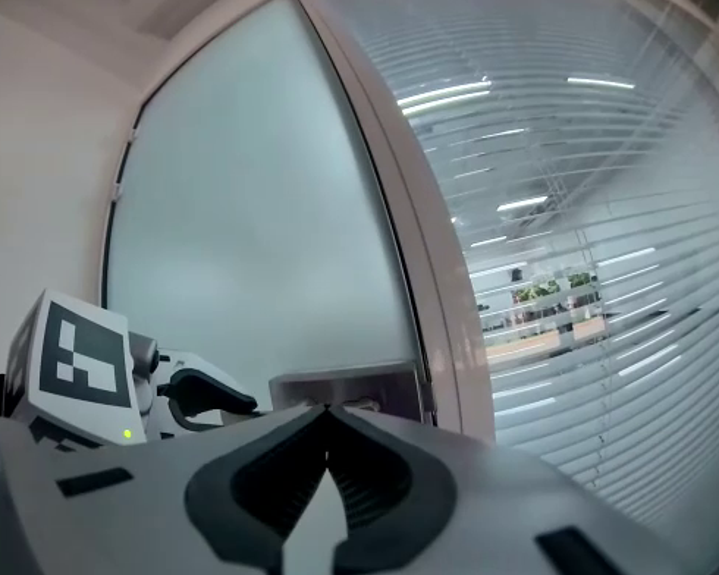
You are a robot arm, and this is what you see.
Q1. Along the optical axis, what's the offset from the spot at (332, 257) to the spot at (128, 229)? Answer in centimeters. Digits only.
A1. 15.0

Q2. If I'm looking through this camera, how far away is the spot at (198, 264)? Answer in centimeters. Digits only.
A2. 32.7

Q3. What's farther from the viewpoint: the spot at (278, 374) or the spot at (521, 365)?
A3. spot at (278, 374)

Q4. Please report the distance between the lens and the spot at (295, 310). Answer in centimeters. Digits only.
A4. 27.6

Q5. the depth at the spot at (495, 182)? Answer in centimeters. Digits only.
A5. 23.4

